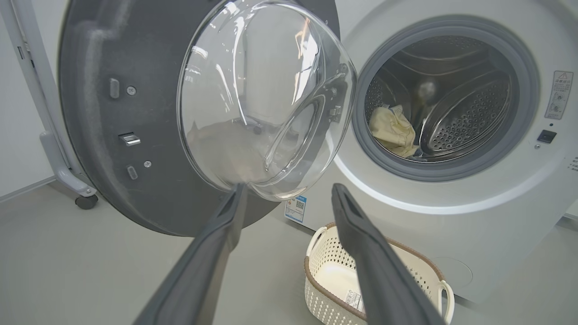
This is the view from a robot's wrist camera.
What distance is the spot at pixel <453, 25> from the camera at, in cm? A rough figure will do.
approximately 38 centimeters
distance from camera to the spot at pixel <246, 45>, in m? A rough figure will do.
approximately 0.23 meters
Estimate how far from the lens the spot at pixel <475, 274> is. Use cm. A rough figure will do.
approximately 51 centimeters
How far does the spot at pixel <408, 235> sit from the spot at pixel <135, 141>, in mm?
approximately 617 millimeters
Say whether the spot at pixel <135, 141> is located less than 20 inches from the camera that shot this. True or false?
true
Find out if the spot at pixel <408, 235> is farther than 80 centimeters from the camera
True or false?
false
